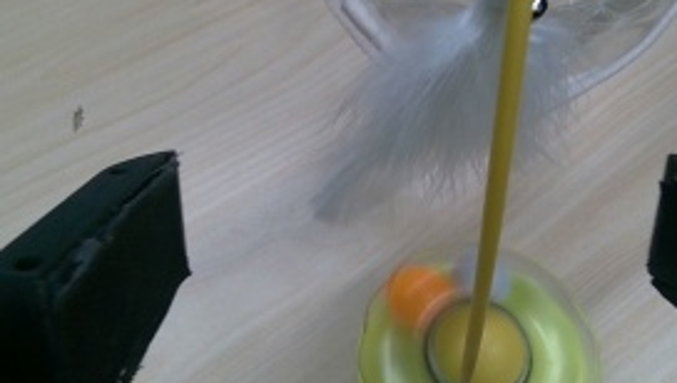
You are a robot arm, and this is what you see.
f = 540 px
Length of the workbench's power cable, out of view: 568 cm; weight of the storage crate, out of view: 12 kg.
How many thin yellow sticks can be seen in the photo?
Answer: There is one thin yellow stick.
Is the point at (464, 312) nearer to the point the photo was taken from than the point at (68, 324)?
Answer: Nope
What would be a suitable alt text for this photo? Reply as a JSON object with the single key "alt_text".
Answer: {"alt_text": "A robot gripper's view of a round green toy, a thin yellow stick and pale fluffy feathers on a light wooden surface"}
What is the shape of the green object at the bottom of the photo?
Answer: Round, like a disc
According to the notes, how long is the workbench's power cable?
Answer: 568 cm
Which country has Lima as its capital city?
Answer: Peru
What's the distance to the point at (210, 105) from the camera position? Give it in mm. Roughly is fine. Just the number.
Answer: 309
